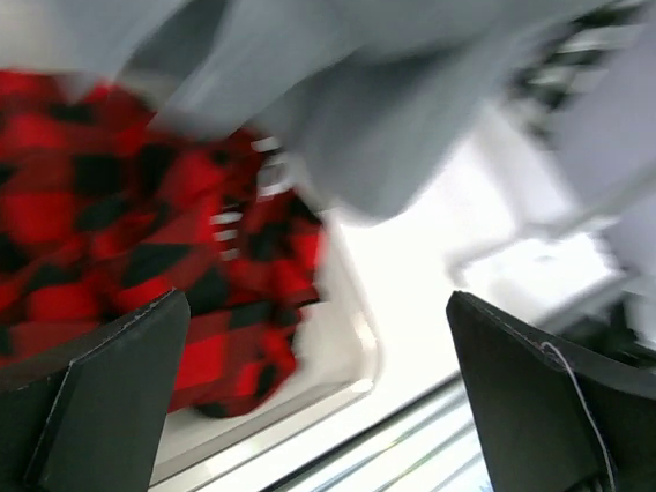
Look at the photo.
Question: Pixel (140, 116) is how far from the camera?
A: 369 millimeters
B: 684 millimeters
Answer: A: 369 millimeters

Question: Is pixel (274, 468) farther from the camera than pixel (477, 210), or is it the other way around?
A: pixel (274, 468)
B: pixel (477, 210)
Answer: B: pixel (477, 210)

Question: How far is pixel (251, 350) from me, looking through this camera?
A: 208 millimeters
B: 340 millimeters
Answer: B: 340 millimeters

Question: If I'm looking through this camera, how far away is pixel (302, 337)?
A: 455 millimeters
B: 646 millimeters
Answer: A: 455 millimeters

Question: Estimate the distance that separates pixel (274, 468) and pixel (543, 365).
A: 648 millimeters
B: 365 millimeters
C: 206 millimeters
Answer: B: 365 millimeters

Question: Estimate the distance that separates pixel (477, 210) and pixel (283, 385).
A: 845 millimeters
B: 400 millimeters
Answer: B: 400 millimeters

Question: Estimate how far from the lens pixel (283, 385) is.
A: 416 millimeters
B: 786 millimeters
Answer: A: 416 millimeters

